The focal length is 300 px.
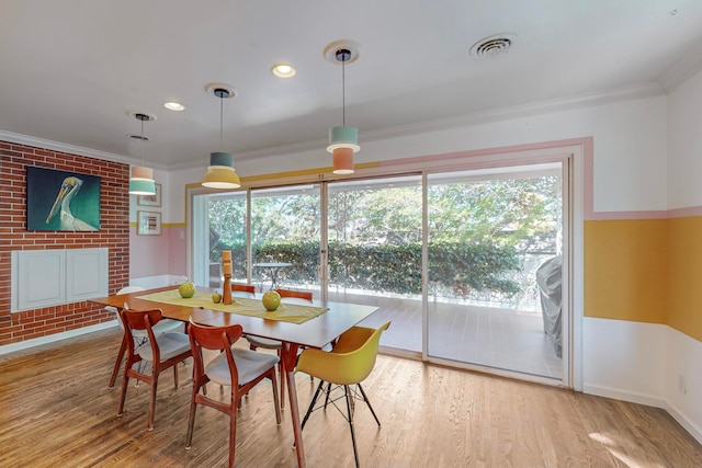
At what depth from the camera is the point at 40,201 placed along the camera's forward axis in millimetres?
3664

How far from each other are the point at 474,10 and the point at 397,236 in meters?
2.26

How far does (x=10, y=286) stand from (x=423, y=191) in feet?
15.8

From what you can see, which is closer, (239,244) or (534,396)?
(534,396)

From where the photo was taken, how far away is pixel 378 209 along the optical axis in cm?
356

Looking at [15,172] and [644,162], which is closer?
[644,162]

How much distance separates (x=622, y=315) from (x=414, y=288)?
1766mm

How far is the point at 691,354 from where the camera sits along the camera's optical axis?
2062 mm

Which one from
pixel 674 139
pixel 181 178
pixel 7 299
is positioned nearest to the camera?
pixel 674 139

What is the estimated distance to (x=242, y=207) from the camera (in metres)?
4.51

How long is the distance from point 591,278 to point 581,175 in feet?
2.87

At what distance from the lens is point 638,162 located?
2.40m

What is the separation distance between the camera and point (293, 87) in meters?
2.34

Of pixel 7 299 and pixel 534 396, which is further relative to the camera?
pixel 7 299

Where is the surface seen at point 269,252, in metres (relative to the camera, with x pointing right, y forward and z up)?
(-1.17, 4.31, -0.27)

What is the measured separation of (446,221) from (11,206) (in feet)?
16.2

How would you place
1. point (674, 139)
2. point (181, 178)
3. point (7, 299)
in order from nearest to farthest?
1. point (674, 139)
2. point (7, 299)
3. point (181, 178)

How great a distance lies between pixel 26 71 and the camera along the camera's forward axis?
2082mm

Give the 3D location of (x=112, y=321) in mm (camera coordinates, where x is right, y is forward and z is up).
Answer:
(-3485, 4414, -1282)

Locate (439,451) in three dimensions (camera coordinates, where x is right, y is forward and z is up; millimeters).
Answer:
(557, 1905, -1369)

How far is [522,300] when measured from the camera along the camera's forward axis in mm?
2918

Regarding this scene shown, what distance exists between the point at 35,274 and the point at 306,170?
3499mm

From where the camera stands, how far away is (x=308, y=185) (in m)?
3.93
